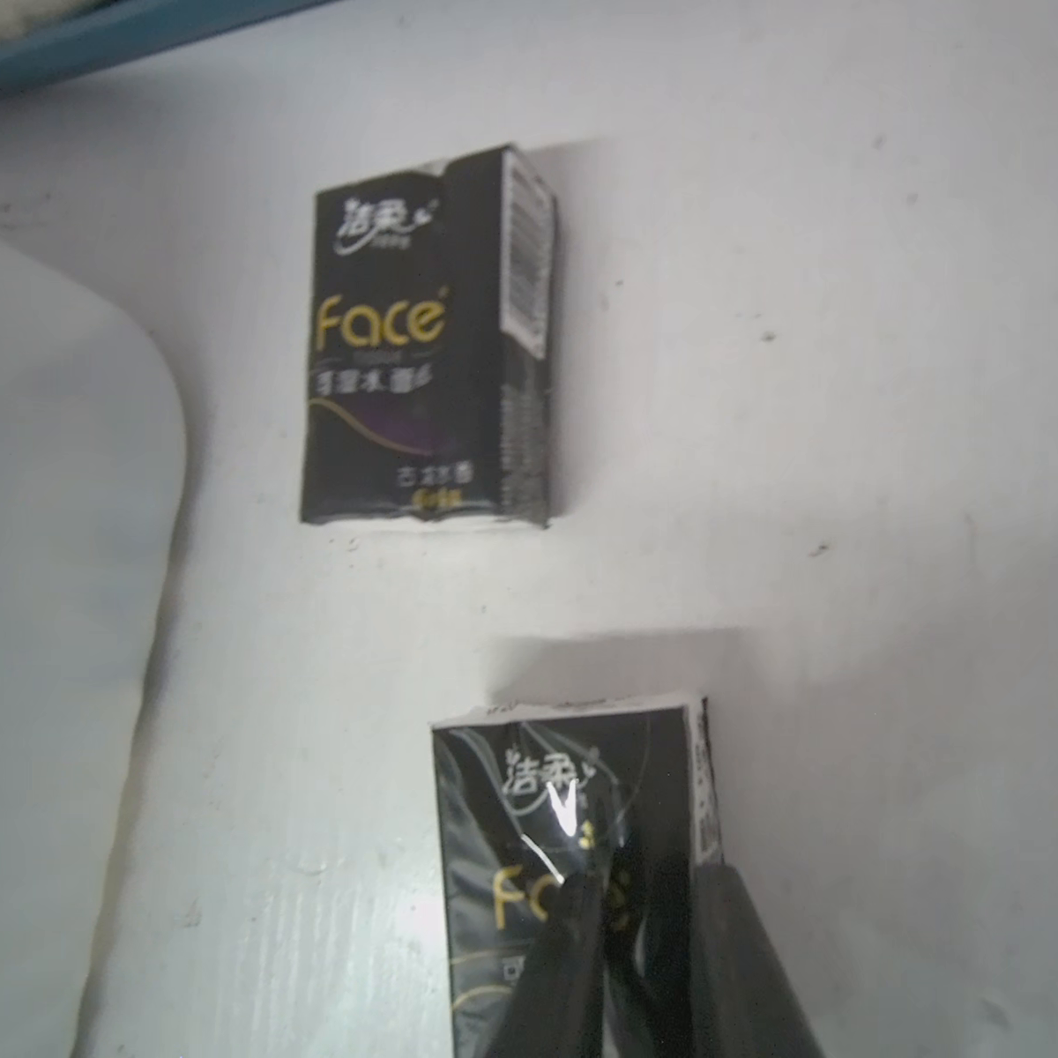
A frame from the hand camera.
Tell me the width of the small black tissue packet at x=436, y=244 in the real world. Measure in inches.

approximately 1.8 inches

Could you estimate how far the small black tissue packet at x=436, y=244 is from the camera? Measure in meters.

approximately 0.106 meters

